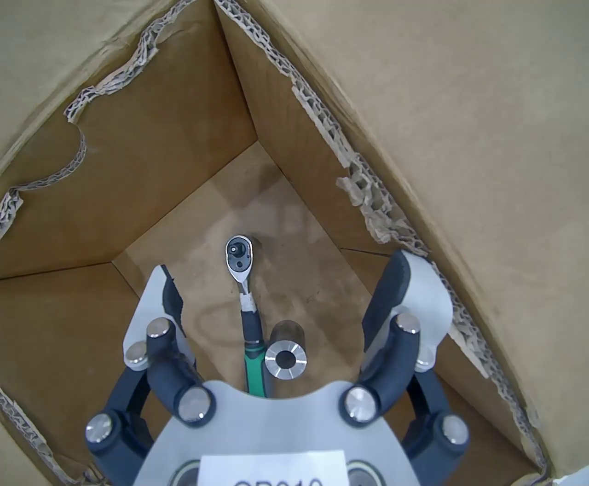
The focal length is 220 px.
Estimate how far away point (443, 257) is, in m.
0.088
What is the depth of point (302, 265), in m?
0.240
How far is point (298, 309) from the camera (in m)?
0.244
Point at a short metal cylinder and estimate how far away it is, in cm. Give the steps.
Pixel: (285, 358)
Endpoints: (267, 350), (305, 350)
Span in pixels = 305 - 267 = 38 px
Actual span: about 3.5 cm
Depth = focal length * actual span / span in pixels = 220 * 3.5 / 38 = 20.3 cm
